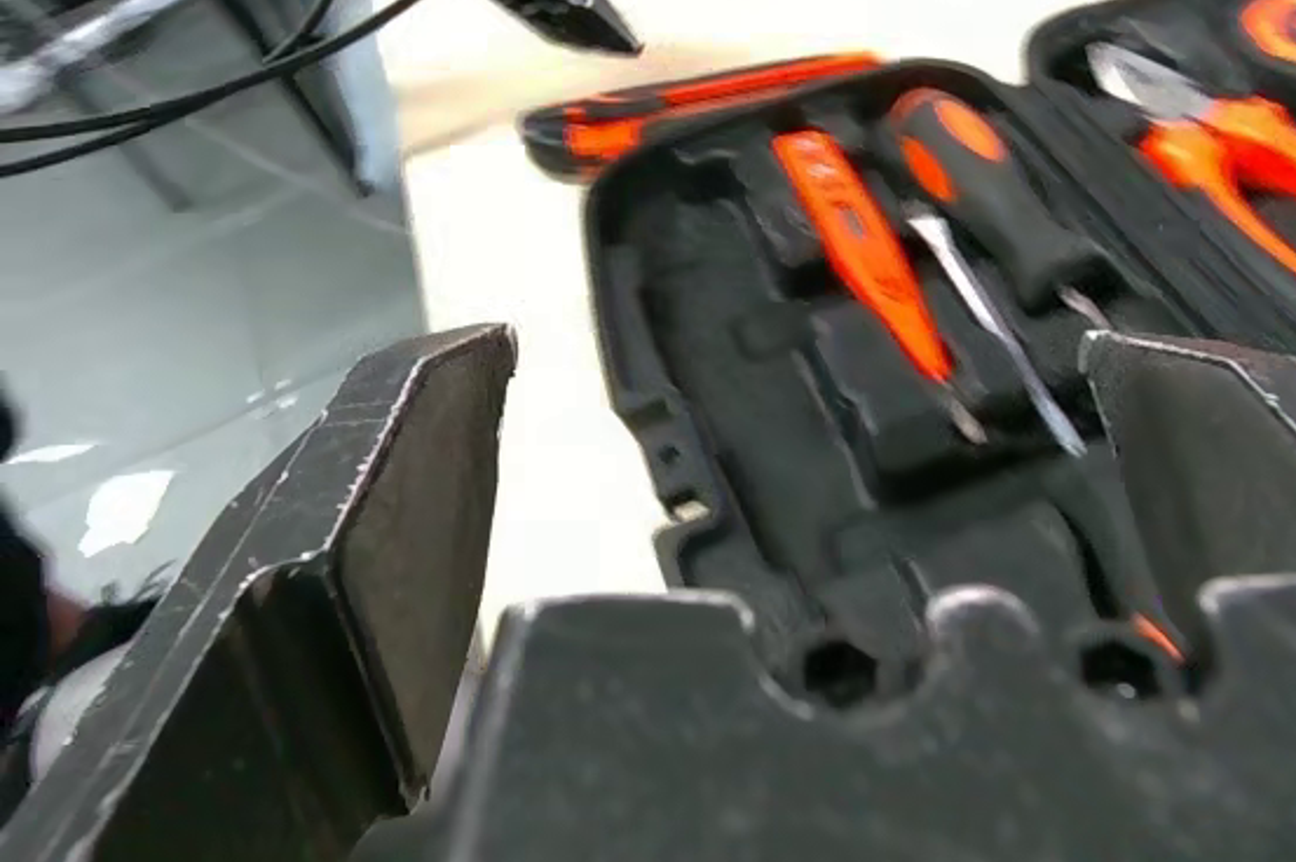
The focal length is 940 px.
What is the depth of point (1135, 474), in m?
0.09
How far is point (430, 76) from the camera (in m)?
0.41
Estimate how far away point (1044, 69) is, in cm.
30.1
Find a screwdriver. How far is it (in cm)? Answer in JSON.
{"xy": [861, 244], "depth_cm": 26.1}
